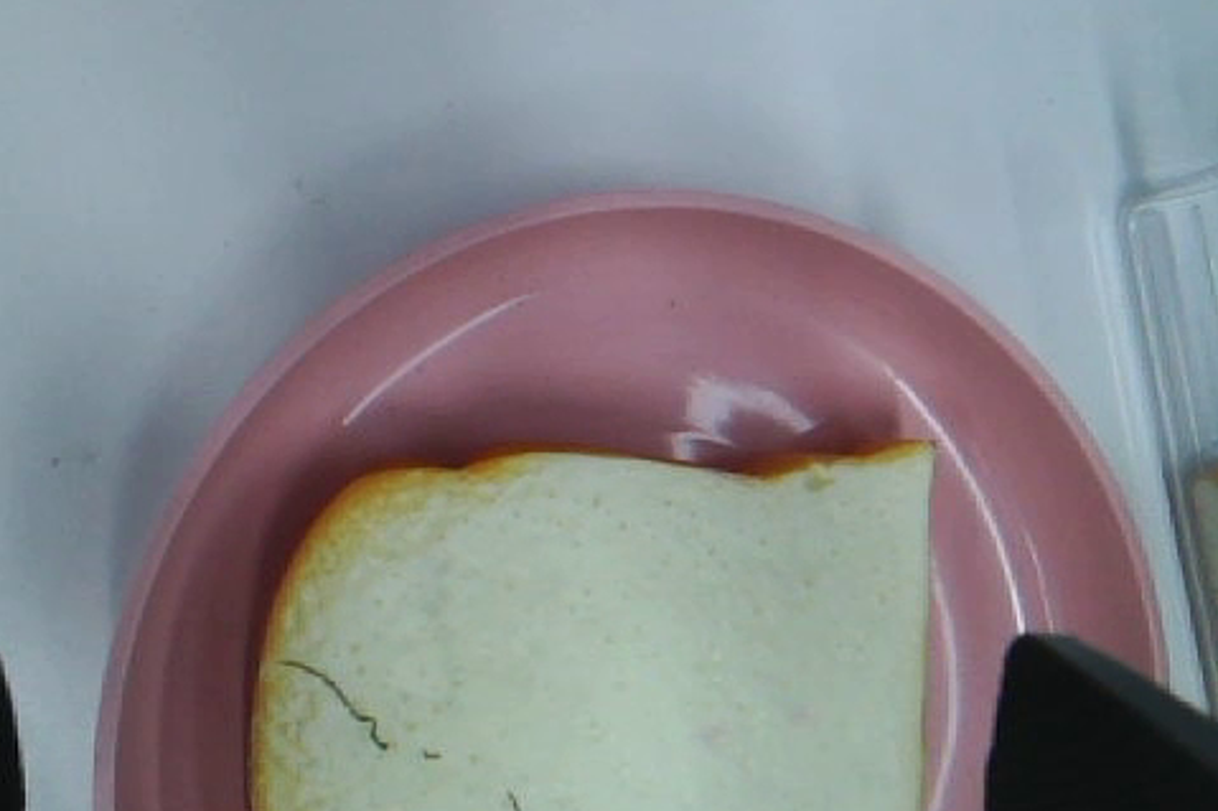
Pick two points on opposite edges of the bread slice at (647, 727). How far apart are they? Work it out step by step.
Real size ≈ 13.4 cm
Edge pixels: (254, 738), (922, 720)
Size in the image = sqrt((922 - 254)^2 + (738 - 720)^2) = 668 px
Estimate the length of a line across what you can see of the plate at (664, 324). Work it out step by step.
Real size ≈ 20.8 cm
Edge pixels: (118, 630), (1158, 630)
Size in the image = 1158 - 118 = 1040 px
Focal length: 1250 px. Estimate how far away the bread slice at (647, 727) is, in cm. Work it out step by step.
Distance from the camera = focal length * real size / size in the image = 1250 * 13.4 / 668 = 25.1 cm
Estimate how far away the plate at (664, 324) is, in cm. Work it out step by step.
Distance from the camera = focal length * real size / size in the image = 1250 * 20.8 / 1040 = 25.0 cm
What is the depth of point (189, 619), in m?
0.23
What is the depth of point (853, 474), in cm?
25.7
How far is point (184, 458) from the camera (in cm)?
25.2
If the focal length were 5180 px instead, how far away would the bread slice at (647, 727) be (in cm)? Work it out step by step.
Distance from the camera = focal length * real size / size in the image = 5180 * 13.4 / 668 = 103.9 cm
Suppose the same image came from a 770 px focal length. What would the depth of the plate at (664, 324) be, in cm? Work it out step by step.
Distance from the camera = focal length * real size / size in the image = 770 * 20.8 / 1040 = 15.4 cm
